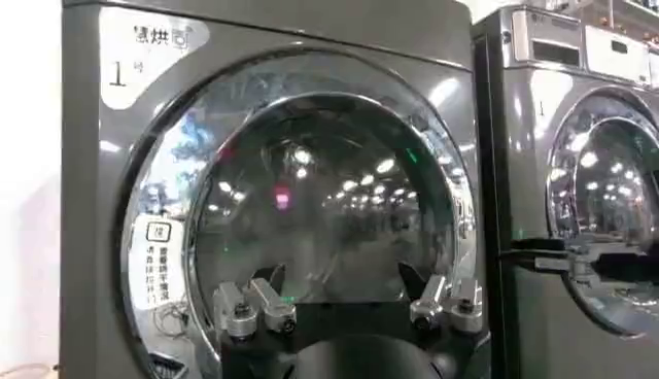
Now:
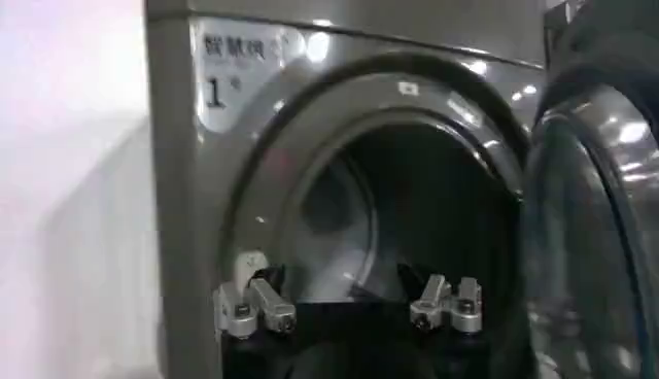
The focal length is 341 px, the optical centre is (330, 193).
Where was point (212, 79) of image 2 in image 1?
[116, 62]
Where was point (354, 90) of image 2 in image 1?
[257, 77]
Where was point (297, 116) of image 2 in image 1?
[197, 98]
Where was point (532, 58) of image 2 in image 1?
[456, 58]
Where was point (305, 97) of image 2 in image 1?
[206, 81]
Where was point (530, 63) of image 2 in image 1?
[452, 62]
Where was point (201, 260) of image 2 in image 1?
[96, 223]
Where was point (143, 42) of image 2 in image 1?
[60, 28]
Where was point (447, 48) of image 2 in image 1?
[360, 44]
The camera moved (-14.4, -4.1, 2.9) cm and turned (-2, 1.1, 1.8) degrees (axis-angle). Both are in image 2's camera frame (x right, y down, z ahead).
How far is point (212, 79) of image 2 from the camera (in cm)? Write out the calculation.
In image 1: (116, 62)
Lens distortion: small
Without the rotation = (116, 62) rotated by (2, -1.1, -1.8) degrees = (99, 54)
Parallax in x = 99 - 212 = -113 px
Pixels from centre = 99 - 330 = -231 px
Depth = (focal length * move right - pixels from centre * move ahead) / parallax = (341 * (-14.4) - (-231) * 2.9) / (-113) = (-4910.4 - (-669.9)) / (-113) = -4240.5 / (-113) = 37.5 cm
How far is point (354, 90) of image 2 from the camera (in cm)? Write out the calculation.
In image 1: (257, 77)
Lens distortion: small
Without the rotation = (257, 77) rotated by (2, -1.1, -1.8) degrees = (245, 66)
Parallax in x = 245 - 354 = -109 px
Pixels from centre = 245 - 330 = -85 px
Depth = (focal length * move right - pixels from centre * move ahead) / parallax = (341 * (-14.4) - (-85) * 2.9) / (-109) = (-4910.4 - (-246.5)) / (-109) = -4663.9 / (-109) = 42.8 cm
